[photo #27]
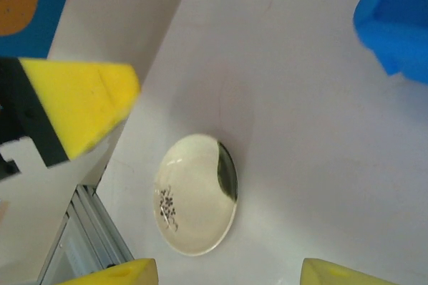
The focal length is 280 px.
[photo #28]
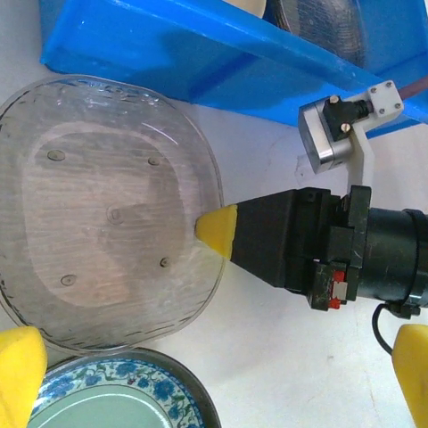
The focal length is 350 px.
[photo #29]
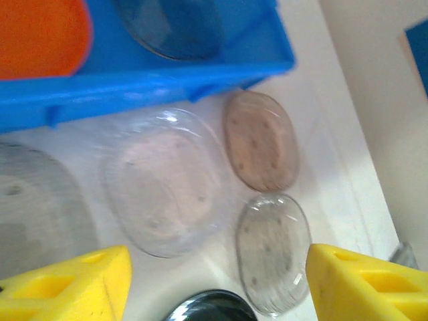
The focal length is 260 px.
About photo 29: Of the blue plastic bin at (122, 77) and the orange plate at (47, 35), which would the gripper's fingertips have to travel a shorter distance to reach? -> the blue plastic bin
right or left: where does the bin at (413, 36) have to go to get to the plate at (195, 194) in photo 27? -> left
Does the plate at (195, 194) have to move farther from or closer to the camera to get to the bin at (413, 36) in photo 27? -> closer
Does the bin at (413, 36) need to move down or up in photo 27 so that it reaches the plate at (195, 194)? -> down
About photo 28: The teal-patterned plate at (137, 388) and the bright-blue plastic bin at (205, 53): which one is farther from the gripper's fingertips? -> the bright-blue plastic bin
